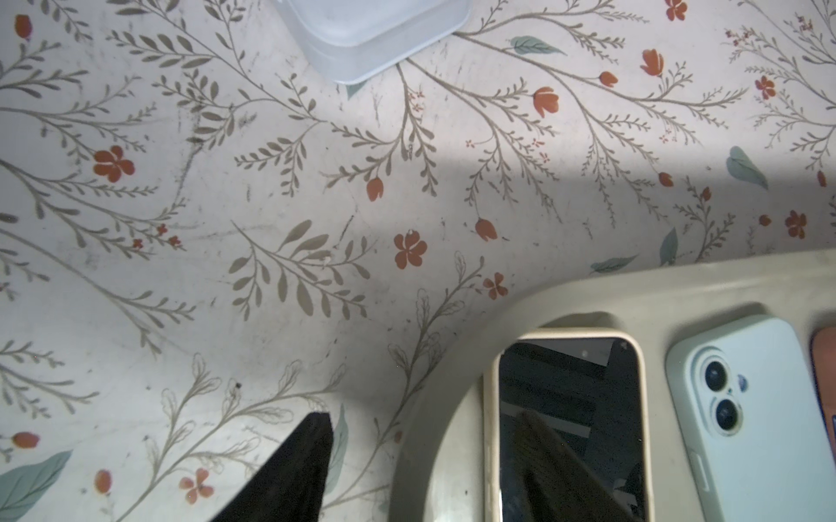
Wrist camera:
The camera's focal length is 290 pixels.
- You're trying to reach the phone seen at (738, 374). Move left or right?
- right
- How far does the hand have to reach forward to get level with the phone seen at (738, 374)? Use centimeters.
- 4.5 centimeters
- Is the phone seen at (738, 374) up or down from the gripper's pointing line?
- down
